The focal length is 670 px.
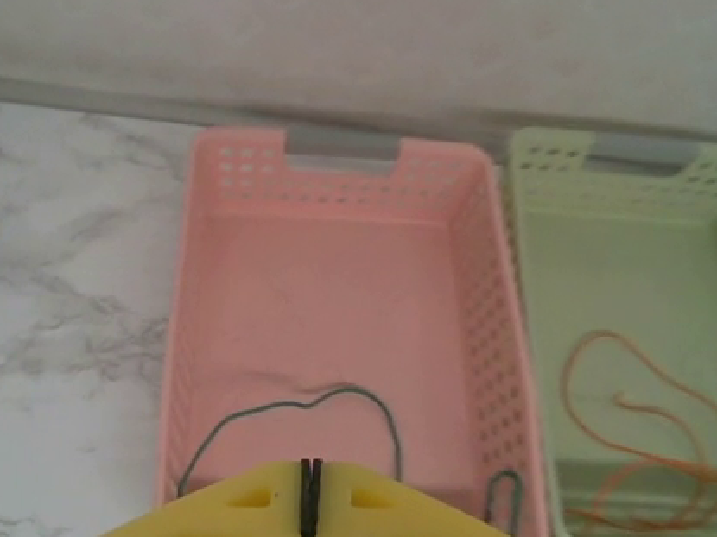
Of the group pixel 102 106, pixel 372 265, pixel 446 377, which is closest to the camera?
pixel 446 377

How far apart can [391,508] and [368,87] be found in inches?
20.43

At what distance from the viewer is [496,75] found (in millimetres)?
547

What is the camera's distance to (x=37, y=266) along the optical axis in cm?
47.5

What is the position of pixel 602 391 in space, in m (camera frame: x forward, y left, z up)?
(0.498, -0.175, -0.089)

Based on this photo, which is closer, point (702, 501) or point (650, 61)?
point (702, 501)

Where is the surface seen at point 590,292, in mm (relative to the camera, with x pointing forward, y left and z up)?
(538, -179, -19)

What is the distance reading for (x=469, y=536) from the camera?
72 mm

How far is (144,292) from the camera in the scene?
47.9cm

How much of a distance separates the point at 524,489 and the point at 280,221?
262 mm

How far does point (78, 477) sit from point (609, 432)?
1.186 feet

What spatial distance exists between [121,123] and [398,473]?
1.166ft

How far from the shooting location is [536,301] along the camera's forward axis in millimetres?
526

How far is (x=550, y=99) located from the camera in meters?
0.568

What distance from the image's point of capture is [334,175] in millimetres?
495

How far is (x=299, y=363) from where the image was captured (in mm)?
469

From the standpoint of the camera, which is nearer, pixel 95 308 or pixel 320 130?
pixel 95 308

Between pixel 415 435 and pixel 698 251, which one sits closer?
pixel 415 435

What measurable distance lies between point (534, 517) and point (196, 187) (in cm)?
28.8

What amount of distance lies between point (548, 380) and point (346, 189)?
203mm

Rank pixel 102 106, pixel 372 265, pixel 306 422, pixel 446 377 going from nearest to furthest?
1. pixel 306 422
2. pixel 446 377
3. pixel 372 265
4. pixel 102 106

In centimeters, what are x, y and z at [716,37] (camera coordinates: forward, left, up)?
(50.7, -25.5, 16.5)

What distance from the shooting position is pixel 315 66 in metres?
0.546
